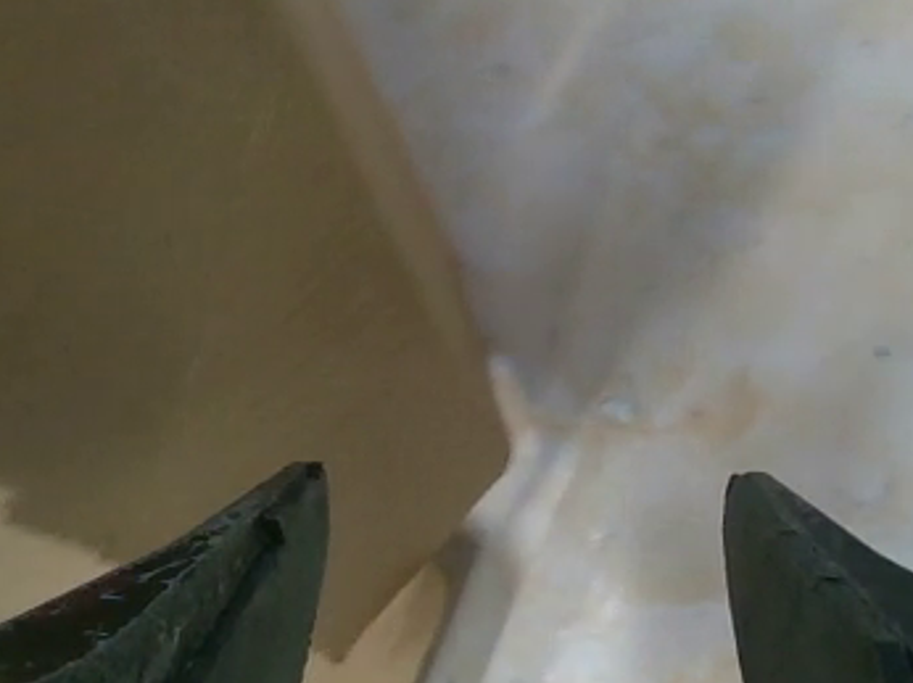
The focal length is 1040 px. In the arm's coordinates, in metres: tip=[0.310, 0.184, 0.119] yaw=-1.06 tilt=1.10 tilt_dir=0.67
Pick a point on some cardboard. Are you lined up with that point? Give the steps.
Cardboard: pixel (75, 217)
Going straight down, the gripper lands at: (646, 536)
Gap right in the image: about -0.031 m
Gap up in the image: about 0.026 m
Image right, in the arm's axes = (cos(yaw), sin(yaw)) = (cos(-1.06), sin(-1.06)) = (0.489, -0.872)
Image up, in the arm's axes = (-sin(yaw), cos(yaw)) = (0.872, 0.489)
Move = gap right * image right + gap up * image up = -0.031 * (0.489, -0.872) + 0.026 * (0.872, 0.489) = (0.008, 0.040) m
New position = tip + move = (0.310, 0.184) + (0.008, 0.040) = (0.318, 0.224) m
Distance to move = sqrt(0.008^2 + 0.040^2) = 0.041 m
Lined up (within 0.02 m)? 0.041 >= 0.02, so no
